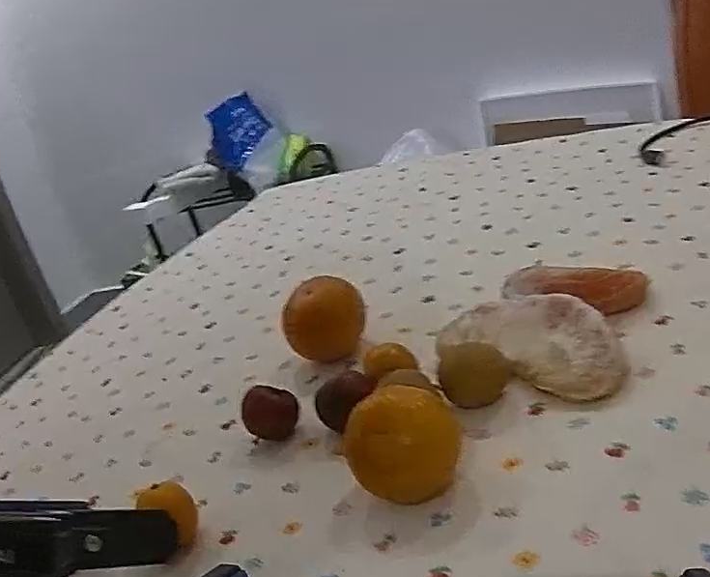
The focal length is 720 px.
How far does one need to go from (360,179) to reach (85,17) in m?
2.063

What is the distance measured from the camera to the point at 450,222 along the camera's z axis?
47.5 cm

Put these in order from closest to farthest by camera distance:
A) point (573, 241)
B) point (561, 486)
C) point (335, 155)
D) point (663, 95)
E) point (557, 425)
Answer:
point (561, 486), point (557, 425), point (573, 241), point (663, 95), point (335, 155)

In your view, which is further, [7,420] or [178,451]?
[7,420]

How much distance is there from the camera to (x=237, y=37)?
206.9 centimetres

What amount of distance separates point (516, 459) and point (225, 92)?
2.099 m

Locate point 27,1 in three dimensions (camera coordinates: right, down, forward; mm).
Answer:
(-1232, -1092, 2340)

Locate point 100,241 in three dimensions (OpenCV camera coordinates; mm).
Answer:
(-1006, -210, 2739)

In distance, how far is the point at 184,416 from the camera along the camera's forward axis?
1.146 ft

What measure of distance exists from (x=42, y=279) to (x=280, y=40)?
1469 millimetres

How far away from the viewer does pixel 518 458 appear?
0.790 feet

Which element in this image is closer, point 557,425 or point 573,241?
point 557,425

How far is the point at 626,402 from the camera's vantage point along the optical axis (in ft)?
0.816

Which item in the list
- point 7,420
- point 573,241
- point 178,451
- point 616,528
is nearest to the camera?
point 616,528

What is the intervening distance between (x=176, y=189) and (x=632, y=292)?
2008mm

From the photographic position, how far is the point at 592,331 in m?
0.270

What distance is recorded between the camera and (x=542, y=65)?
1.726 metres

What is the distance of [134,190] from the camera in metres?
2.532

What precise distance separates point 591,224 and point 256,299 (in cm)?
21.0

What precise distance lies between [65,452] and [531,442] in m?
0.246

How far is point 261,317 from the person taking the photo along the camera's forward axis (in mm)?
429

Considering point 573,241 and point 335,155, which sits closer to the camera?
point 573,241

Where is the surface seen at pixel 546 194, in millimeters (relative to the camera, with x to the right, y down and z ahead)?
(127, -65, 473)
